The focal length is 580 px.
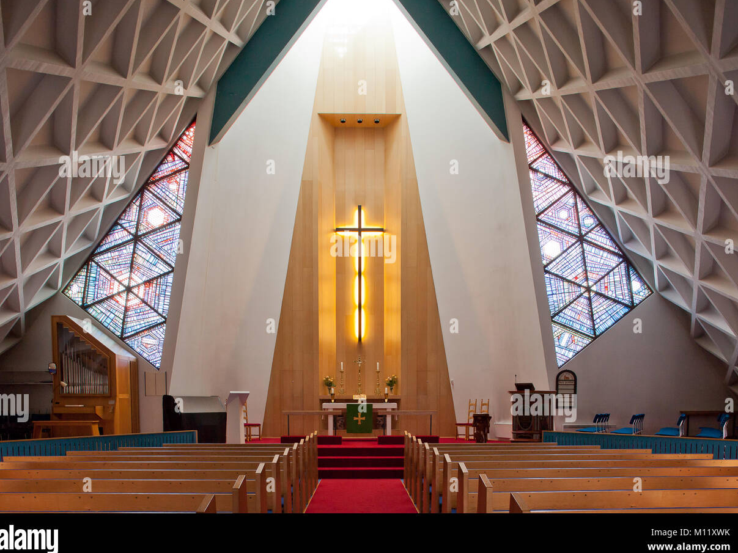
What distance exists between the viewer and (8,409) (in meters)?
12.9

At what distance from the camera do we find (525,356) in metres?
12.0

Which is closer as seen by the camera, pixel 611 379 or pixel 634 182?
pixel 634 182

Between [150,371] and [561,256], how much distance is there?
9.98 m

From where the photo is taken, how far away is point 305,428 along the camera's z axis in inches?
553

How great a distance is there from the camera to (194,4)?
357 inches

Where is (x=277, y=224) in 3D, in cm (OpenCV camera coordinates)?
(-227, -129, 1422)

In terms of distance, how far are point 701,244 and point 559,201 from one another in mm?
5119

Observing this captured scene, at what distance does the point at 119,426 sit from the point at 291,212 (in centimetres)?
628

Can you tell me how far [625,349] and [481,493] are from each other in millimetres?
11855

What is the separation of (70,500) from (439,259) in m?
11.9

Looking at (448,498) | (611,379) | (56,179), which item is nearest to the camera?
(448,498)

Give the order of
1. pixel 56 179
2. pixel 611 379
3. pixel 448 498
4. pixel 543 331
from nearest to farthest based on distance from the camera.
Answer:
pixel 448 498 < pixel 56 179 < pixel 543 331 < pixel 611 379

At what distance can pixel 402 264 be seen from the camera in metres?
14.9

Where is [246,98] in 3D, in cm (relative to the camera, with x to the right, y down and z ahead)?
(-257, -375, 1205)

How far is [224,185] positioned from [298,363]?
4.68 m

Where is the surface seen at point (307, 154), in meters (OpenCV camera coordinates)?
(-1.59, -3.17, 14.89)

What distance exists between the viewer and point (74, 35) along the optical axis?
21.7 feet

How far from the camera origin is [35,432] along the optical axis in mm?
9176

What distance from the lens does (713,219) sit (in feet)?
27.4

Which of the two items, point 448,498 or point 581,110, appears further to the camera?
point 581,110

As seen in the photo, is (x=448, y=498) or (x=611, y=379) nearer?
(x=448, y=498)

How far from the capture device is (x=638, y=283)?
1390 cm
